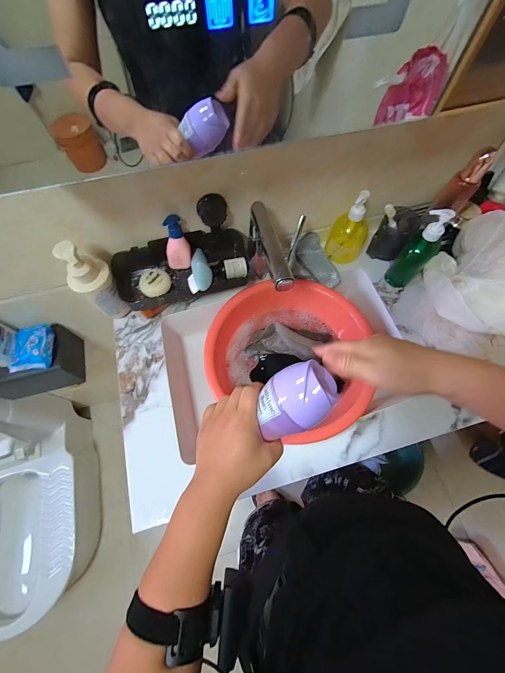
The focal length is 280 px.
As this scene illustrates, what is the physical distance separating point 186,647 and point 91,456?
1.264 meters

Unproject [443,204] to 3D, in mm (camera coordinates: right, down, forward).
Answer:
(410, -285, 597)

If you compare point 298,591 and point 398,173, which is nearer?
point 298,591

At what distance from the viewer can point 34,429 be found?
1.056 m

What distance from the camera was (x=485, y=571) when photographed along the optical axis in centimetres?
104.3

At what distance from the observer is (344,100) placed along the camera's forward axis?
4.314 ft

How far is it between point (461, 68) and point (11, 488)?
167.3 cm

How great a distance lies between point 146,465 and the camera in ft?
1.648

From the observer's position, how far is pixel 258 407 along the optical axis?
1.070ft

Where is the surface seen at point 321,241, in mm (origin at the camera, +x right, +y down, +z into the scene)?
(177, -244, 714)

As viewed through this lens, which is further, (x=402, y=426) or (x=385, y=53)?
(x=385, y=53)

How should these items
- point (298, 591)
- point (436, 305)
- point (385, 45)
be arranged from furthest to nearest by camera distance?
point (385, 45) > point (436, 305) > point (298, 591)

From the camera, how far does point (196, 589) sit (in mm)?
248

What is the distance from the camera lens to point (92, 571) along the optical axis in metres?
1.163

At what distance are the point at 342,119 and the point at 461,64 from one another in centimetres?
133.7

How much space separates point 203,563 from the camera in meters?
0.257

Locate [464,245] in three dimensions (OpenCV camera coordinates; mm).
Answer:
(471, -203, 616)

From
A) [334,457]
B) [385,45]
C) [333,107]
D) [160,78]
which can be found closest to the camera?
[334,457]

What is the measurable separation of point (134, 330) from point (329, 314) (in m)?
0.464

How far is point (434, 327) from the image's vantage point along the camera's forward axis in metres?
0.600

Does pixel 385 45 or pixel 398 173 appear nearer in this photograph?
pixel 398 173

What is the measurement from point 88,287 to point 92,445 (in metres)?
1.092

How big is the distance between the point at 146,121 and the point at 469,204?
748mm
